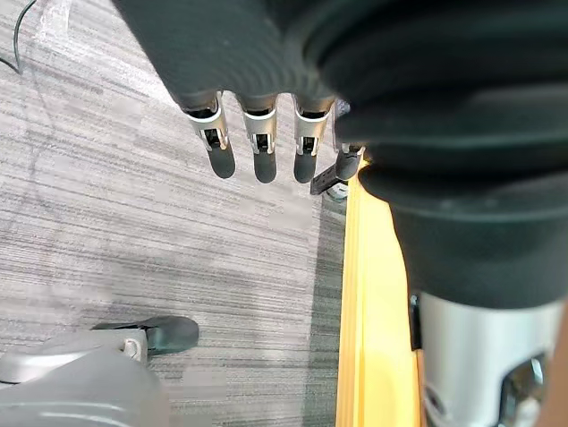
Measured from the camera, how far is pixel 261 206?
69.6 cm

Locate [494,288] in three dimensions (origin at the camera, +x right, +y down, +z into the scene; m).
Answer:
(0.054, 0.019, 0.068)

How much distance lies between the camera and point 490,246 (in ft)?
0.212

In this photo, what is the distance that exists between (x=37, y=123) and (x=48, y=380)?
0.521m

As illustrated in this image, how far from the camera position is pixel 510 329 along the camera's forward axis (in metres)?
0.069

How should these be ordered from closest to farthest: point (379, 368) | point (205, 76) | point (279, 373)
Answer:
point (205, 76)
point (379, 368)
point (279, 373)

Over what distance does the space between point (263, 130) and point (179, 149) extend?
1.706 feet

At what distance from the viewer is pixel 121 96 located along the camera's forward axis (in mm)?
602

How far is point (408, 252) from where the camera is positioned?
83mm

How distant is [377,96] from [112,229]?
0.581 metres

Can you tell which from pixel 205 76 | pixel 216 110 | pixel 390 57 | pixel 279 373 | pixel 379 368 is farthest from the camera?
pixel 279 373

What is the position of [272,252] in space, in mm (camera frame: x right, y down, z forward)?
(-29, 99, 675)

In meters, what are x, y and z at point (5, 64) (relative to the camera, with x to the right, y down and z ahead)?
(-0.525, -0.282, 0.519)

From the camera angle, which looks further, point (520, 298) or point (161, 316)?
point (161, 316)

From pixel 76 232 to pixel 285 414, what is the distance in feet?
1.851

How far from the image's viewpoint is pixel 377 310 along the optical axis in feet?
1.722

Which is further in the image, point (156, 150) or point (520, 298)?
point (156, 150)

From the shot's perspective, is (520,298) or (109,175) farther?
(109,175)

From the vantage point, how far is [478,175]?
2.38 inches

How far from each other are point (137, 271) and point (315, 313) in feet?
1.392

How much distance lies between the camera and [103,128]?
567 mm

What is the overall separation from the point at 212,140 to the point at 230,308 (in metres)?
0.497

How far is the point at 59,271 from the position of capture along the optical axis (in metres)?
0.473
